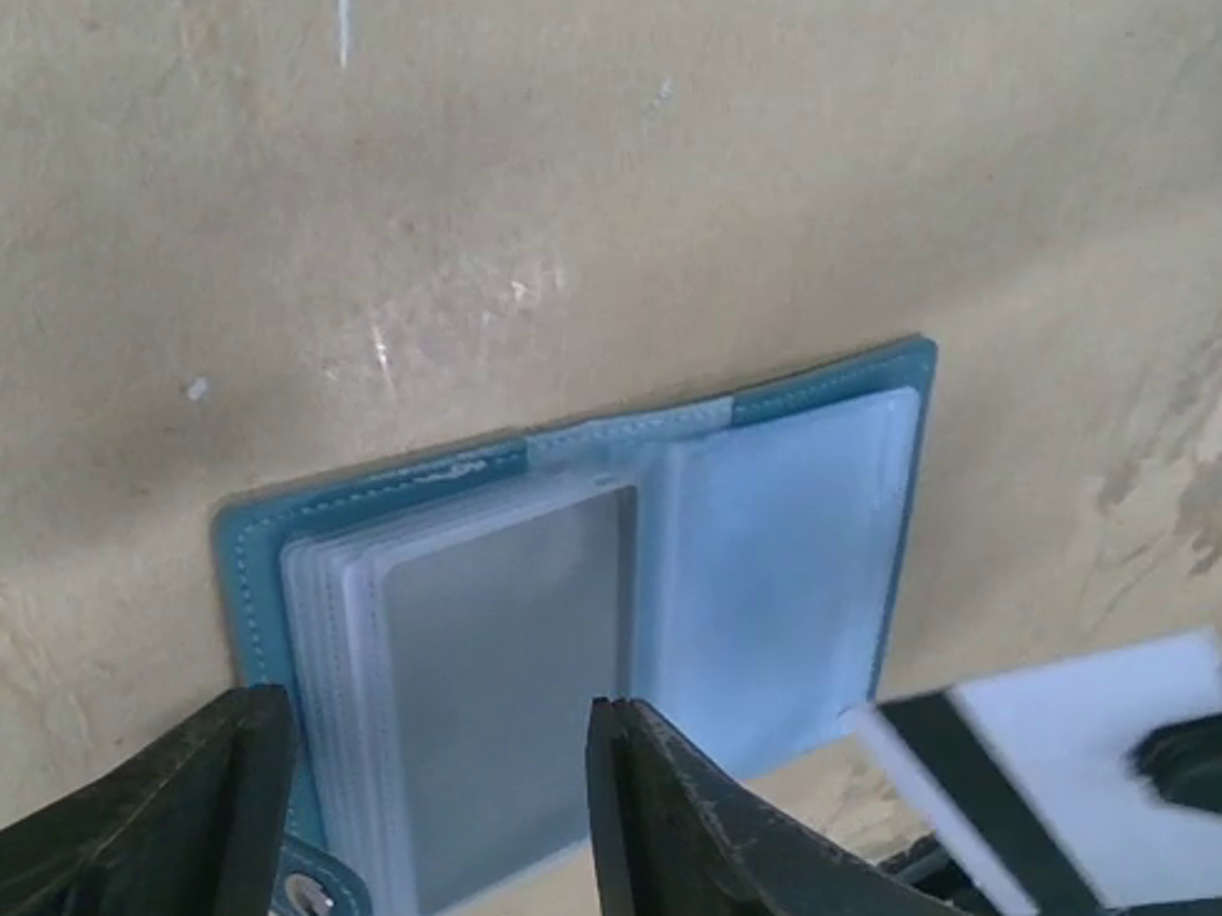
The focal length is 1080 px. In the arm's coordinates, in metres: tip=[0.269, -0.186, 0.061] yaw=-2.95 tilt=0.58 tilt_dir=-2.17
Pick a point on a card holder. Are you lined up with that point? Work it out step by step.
Card holder: at (650, 553)
Going straight down, the gripper lands at: (350, 593)
Error right in the image ≈ 0.064 m
Error up in the image ≈ -0.008 m (as if seen from straight overhead; perspective puts the point's pixel above the landing spot)
Image right, in the arm's axes = (cos(yaw), sin(yaw)) = (cos(-2.95), sin(-2.95)) = (-0.982, -0.190)
Image up, in the arm's axes = (-sin(yaw), cos(yaw)) = (0.190, -0.982)
Move = error right × image right + error up × image up = 0.064 × (-0.982, -0.190) + (-0.008) × (0.190, -0.982) = (-0.064, -0.004) m
Target = tip + move = (0.269, -0.186) + (-0.064, -0.004) = (0.205, -0.190) m
Length of the move = √((-0.064)² + (-0.004)²) = 0.064 m
Lined up (within 0.02 m)? 0.064 ≥ 0.02, so no
